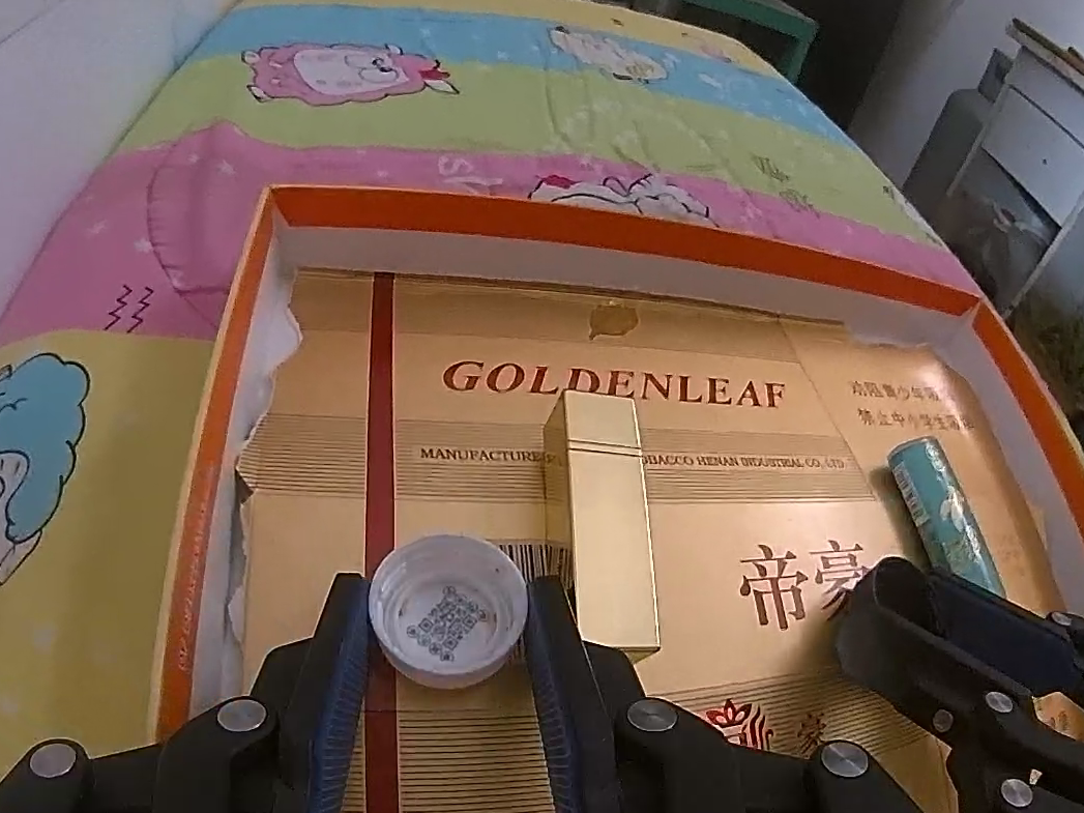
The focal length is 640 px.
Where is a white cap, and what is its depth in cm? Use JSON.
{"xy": [444, 599], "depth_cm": 12.6}
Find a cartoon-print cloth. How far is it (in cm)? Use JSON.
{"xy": [19, 604], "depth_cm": 11.9}
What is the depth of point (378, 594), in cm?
11.9
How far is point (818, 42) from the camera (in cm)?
151.6
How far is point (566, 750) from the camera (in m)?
0.077
